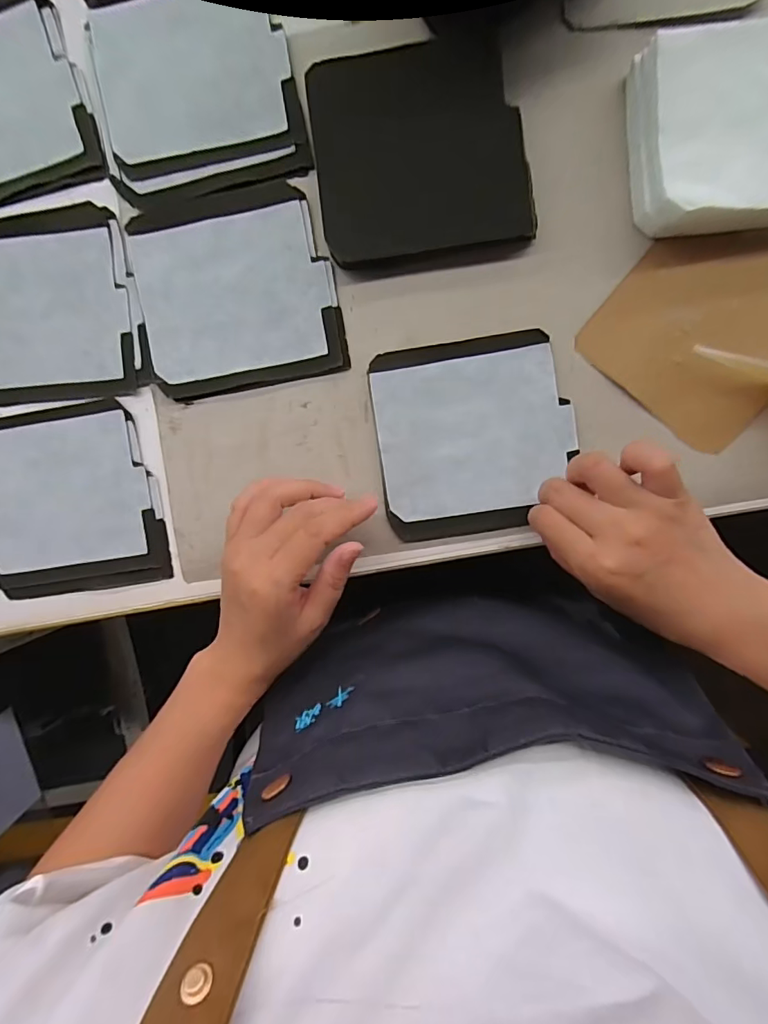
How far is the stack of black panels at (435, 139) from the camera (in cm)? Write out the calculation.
Opposite edges: (400, 47), (435, 253)
True span ≈ 13.7 cm
Span in pixels = sqrt((435 - 400)^2 + (253 - 47)^2) = 209 px
Focal length ≈ 490 px
Depth = focal length * true span / span in pixels = 490 * 13.7 / 209 = 32.1 cm
